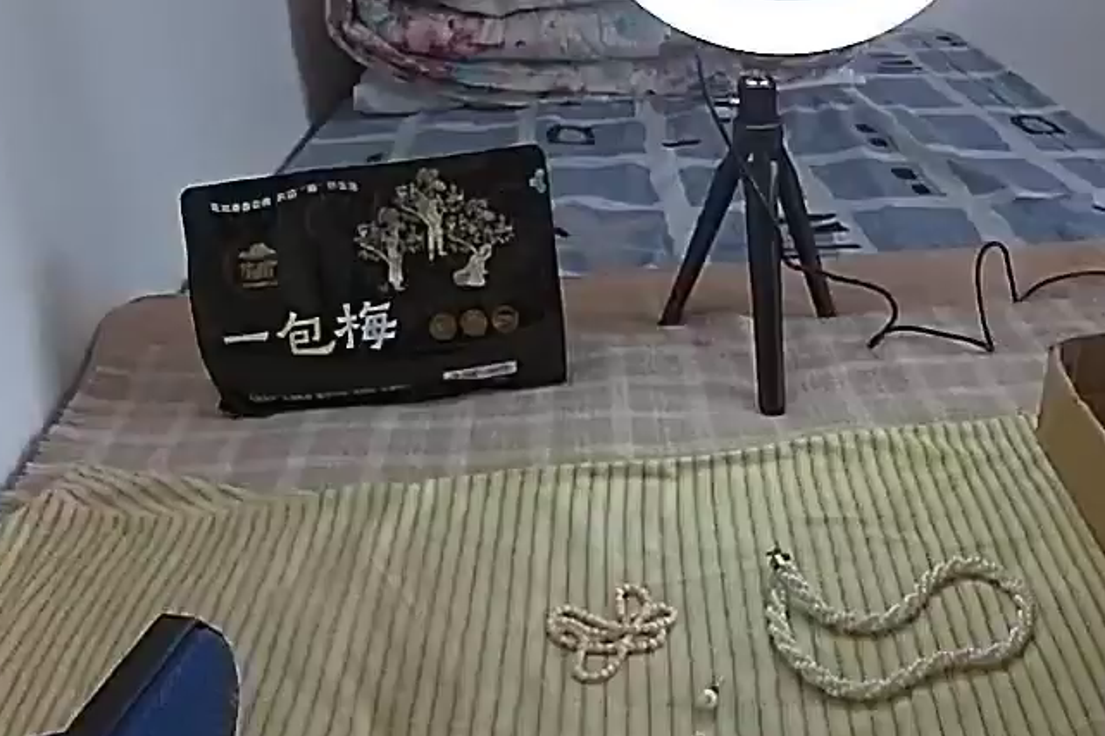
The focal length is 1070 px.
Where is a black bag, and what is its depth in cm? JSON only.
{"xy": [409, 280], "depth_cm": 64.1}
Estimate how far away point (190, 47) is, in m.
0.92
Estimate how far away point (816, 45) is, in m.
0.61
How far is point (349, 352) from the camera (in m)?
0.64
